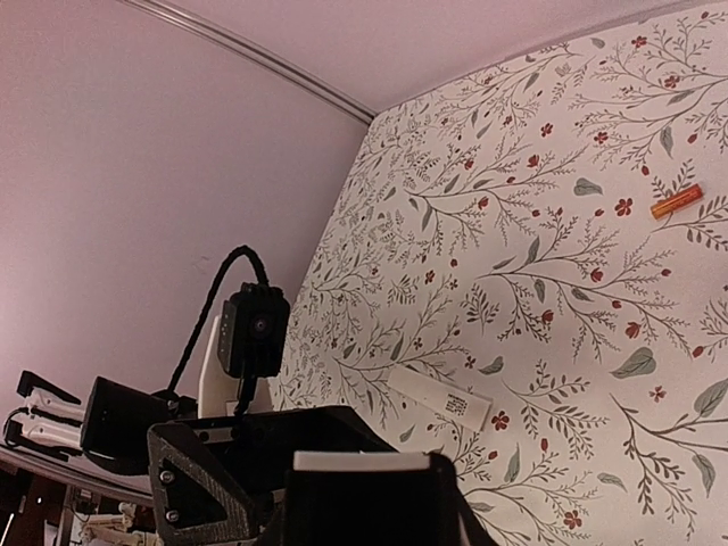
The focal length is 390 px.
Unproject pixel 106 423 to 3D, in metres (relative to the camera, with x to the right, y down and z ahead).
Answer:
(-0.169, 0.099, 0.201)

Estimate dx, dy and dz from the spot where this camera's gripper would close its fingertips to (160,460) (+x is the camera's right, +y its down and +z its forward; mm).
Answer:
(-98, 37, 59)

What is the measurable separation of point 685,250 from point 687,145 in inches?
3.52

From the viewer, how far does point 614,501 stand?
0.604 feet

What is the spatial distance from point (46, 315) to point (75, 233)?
0.176 m

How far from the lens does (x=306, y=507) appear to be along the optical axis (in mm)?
67

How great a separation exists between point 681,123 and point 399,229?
385 mm

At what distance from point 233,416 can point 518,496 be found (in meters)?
0.214

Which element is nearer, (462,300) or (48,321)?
(462,300)

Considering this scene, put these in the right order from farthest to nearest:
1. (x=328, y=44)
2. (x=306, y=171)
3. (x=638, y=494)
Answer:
(x=306, y=171), (x=328, y=44), (x=638, y=494)

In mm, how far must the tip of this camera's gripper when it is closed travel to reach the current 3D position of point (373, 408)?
362

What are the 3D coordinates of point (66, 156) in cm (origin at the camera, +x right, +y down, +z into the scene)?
(-58.6, -22.5, 58.3)

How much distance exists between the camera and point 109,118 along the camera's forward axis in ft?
2.026

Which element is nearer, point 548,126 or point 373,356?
point 548,126

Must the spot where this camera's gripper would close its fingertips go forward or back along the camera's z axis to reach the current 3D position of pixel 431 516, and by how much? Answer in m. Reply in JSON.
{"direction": "back", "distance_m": 0.025}

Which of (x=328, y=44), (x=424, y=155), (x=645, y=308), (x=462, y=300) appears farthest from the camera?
(x=328, y=44)

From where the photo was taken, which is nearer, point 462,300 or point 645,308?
point 645,308

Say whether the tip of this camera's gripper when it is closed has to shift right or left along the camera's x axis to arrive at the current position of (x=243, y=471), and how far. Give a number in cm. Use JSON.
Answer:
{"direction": "left", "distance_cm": 7.1}

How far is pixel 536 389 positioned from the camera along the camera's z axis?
0.274 m

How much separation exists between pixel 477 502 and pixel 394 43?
644 millimetres

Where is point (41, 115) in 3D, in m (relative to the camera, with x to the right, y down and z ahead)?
(-0.647, -0.311, 0.543)

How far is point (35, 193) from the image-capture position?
559mm

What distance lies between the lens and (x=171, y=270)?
70.8cm

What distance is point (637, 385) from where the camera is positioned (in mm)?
206

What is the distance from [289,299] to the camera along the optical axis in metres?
0.825

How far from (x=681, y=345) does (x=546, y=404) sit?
0.112 meters

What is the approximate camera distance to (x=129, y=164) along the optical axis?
649 millimetres
